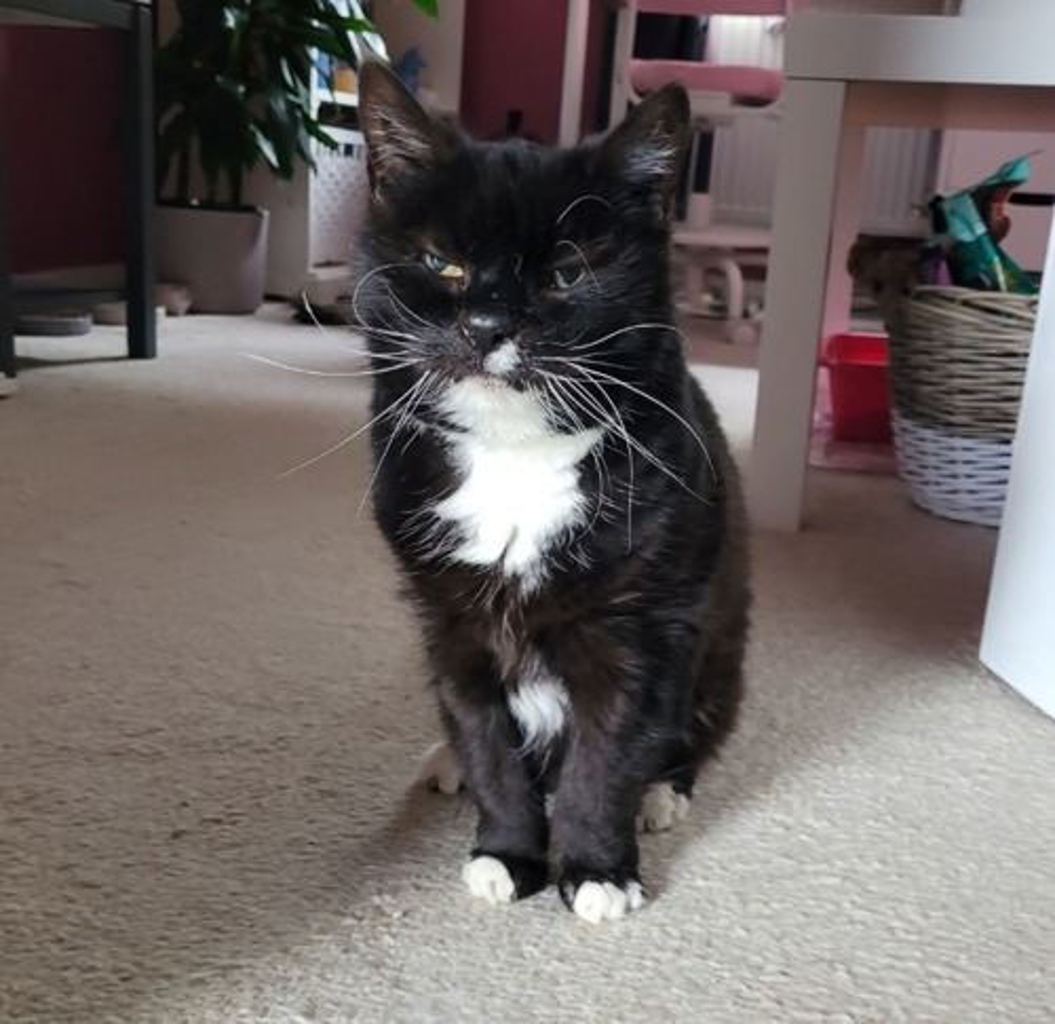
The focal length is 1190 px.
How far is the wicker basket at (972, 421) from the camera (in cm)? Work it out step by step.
Edge pixels: (966, 288), (928, 513)
True size ≈ 30.6 cm
Apparent size = √((966 - 928)² + (513 - 288)²) = 228 px
Distance = focal length · true size / apparent size = 1190 · 30.6 / 228 = 159.7 cm
